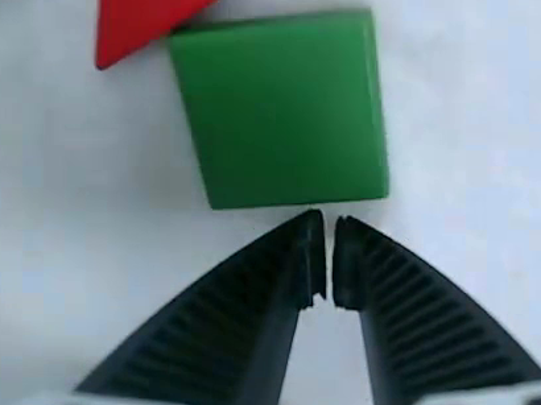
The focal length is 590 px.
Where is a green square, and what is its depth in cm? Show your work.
Pixel: (281, 93)
Edge pixels: (189, 121), (381, 103)
Size in the image = sqrt((381 - 189)**2 + (121 - 103)**2) = 193 px
Actual size ~ 3.4 cm
Depth = focal length * actual size / size in the image = 590 * 3.4 / 193 = 10.4 cm
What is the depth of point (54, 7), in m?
0.108
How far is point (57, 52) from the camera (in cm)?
11.2
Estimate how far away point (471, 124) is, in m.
0.114
